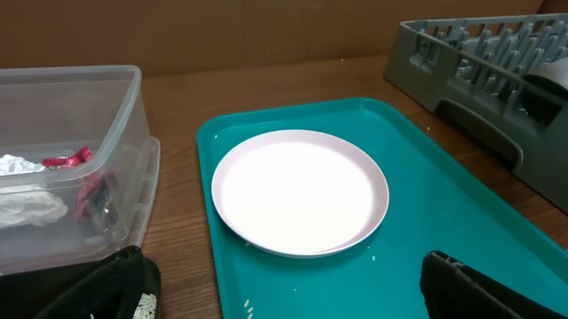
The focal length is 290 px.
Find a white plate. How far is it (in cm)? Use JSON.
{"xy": [300, 190], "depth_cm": 32.1}
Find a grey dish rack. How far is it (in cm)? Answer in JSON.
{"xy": [462, 60], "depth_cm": 44.6}
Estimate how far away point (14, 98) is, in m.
0.315
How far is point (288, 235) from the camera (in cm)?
27.4
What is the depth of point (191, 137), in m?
0.403
